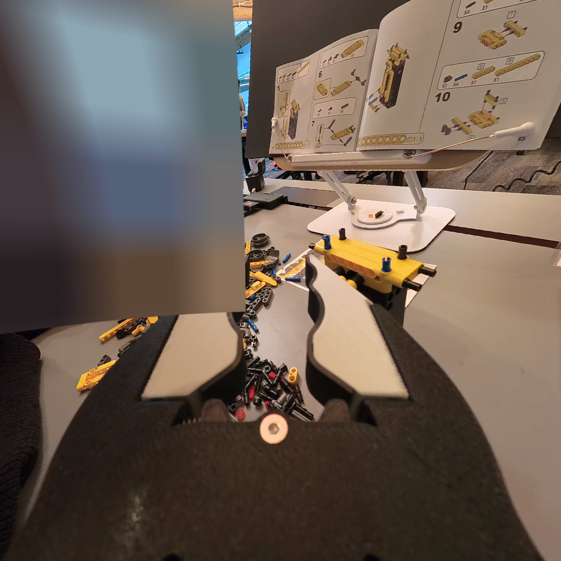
If you measured from the camera, how much farther would the surface at 366,100 be than the surface at 143,371 (cm)? Leave out the unit. 22.2
What depth would a depth sensor at the camera report for the open instruction booklet at pixel 410,91 (cm)? Leave out the unit. 24.6
How far does the camera sit from the white stand at pixel 425,221 (cm)? Leave out the unit. 40.3
Looking at this photo, what's the depth of the surface at 76,512 (cm)? Leave out the unit. 4.2
From where the camera stands, is the surface at 499,118 or the surface at 434,262 closer? surface at 499,118
